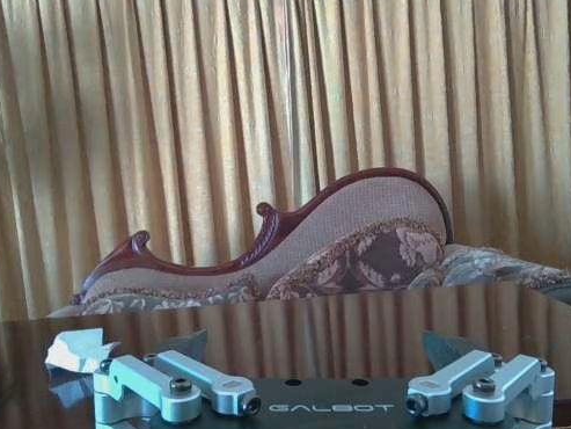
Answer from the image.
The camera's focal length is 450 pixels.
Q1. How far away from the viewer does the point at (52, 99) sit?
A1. About 253.1 centimeters.

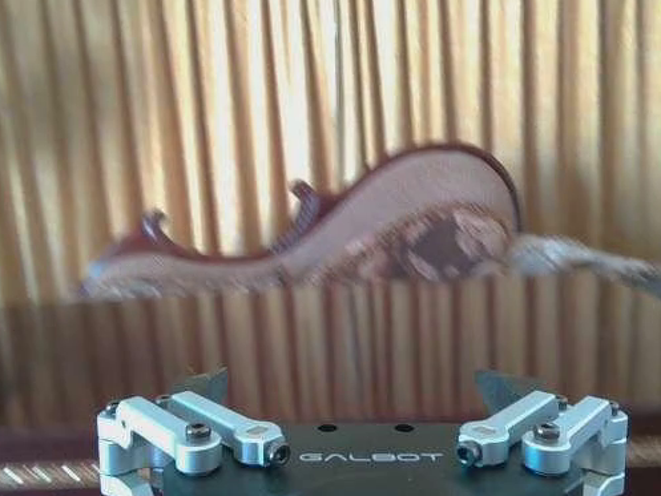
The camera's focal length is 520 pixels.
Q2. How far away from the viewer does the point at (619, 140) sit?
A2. About 244.8 centimeters.

